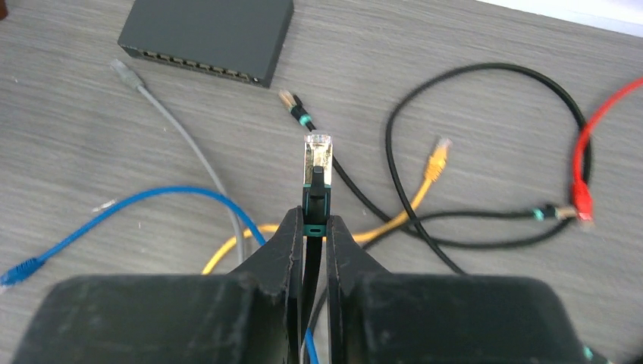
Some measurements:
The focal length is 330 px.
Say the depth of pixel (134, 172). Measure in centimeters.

around 33 cm

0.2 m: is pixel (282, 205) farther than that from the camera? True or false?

true

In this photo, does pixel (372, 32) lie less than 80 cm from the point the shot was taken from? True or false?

true

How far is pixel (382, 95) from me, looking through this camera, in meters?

around 0.35 m

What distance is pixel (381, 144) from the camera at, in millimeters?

around 336 mm

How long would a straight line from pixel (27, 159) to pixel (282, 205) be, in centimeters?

around 27 cm

